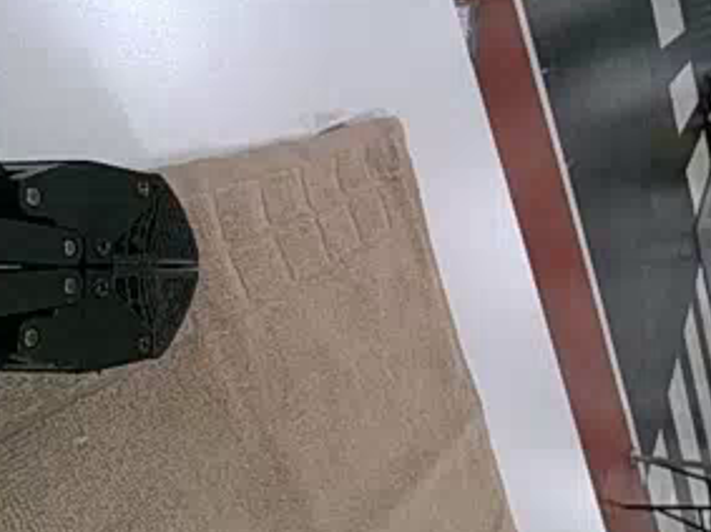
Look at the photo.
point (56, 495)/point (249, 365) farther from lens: point (249, 365)
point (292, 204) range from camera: 28.6 cm
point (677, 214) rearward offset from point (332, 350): 496.0 cm
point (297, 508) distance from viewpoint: 26.5 cm
